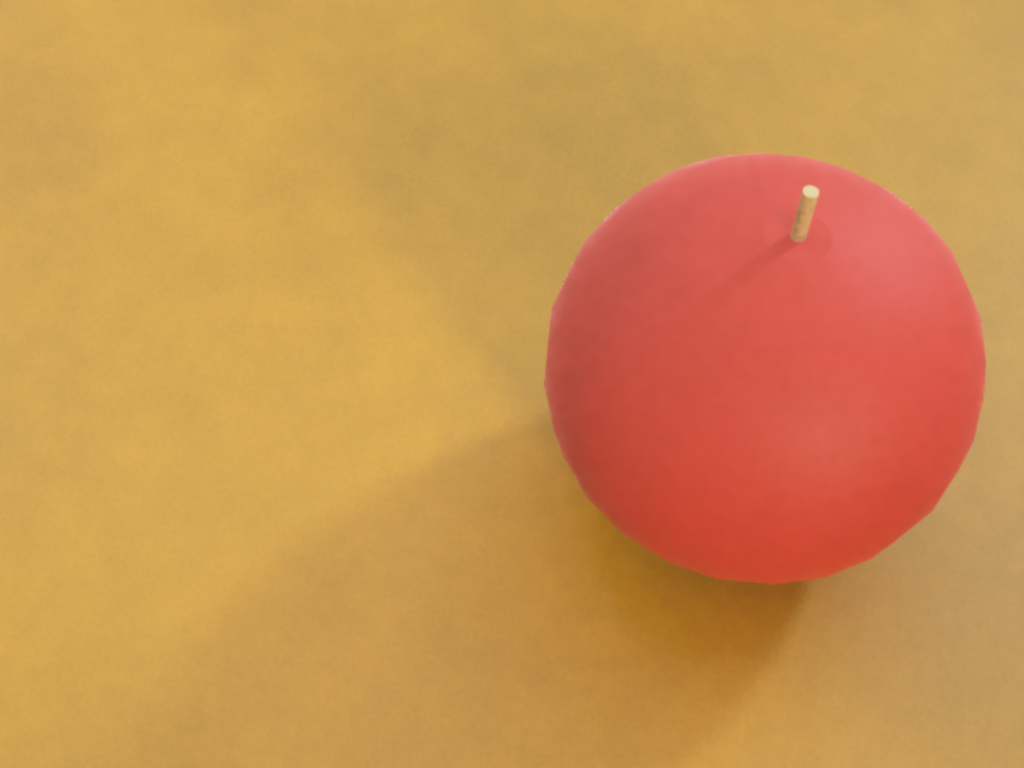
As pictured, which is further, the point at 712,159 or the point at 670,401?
the point at 712,159

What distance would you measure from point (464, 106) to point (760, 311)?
0.461ft

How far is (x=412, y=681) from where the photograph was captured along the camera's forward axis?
264mm

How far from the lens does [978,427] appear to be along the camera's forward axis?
11.83 inches

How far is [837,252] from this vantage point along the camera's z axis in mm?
234

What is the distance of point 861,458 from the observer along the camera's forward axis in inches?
9.05

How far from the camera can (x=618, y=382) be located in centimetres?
23.7

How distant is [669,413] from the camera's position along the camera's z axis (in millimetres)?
232

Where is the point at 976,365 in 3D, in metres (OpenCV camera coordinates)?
(0.076, -0.003, 0.244)

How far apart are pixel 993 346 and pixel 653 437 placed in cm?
11.2

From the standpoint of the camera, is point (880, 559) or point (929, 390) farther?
point (880, 559)

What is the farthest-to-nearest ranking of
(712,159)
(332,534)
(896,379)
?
1. (332,534)
2. (712,159)
3. (896,379)

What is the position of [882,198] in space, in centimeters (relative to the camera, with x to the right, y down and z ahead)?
(6.1, -3.1, 24.7)

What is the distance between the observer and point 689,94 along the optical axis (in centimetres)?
35.4

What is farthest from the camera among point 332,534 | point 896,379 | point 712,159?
point 332,534

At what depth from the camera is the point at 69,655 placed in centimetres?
26.4

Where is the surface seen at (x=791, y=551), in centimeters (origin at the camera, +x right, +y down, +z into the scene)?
(4.5, 2.7, 24.0)

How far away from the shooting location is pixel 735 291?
0.230 m

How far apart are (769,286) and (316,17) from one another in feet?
0.581

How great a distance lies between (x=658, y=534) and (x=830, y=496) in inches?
1.19

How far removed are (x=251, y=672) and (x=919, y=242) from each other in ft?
0.447

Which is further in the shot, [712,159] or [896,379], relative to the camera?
[712,159]

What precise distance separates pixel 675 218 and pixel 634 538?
56mm
